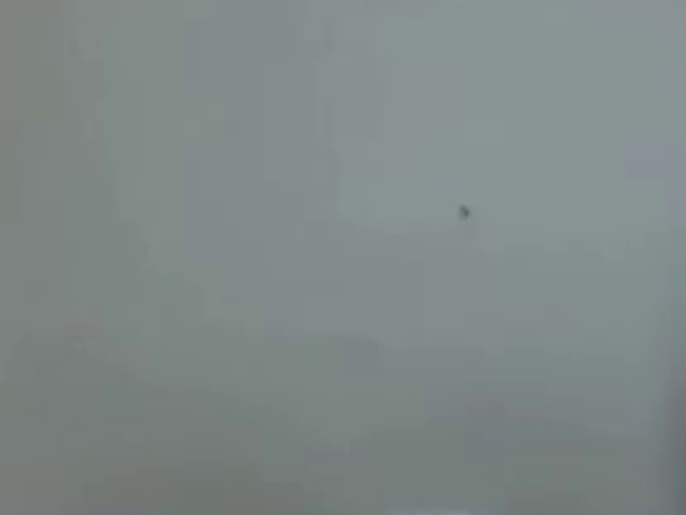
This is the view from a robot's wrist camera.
<question>Give me the range from the camera to pixel (526, 154).</question>
<answer>around 0.139 metres</answer>
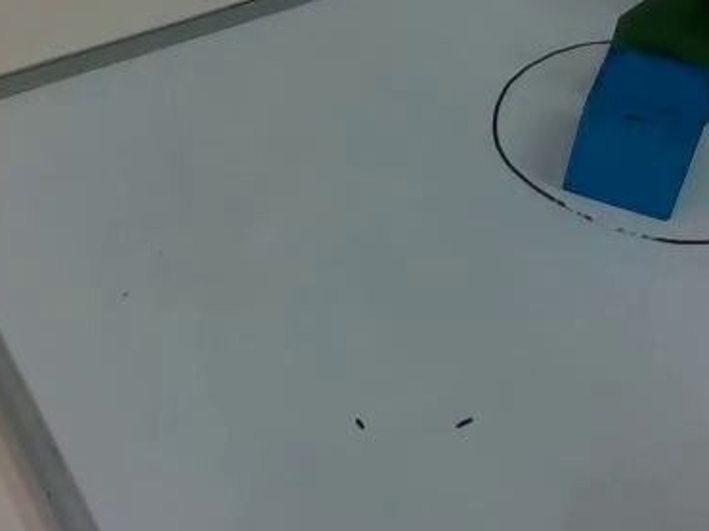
<question>Give me the range from the camera to pixel (161, 348).</question>
<answer>around 0.471 metres</answer>
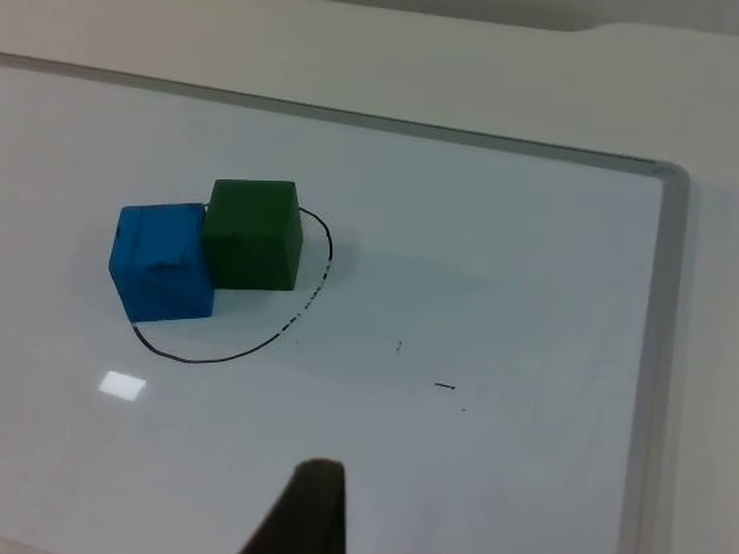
<question>Give me the range from the camera to pixel (355, 448).</question>
<answer>around 0.427 metres</answer>
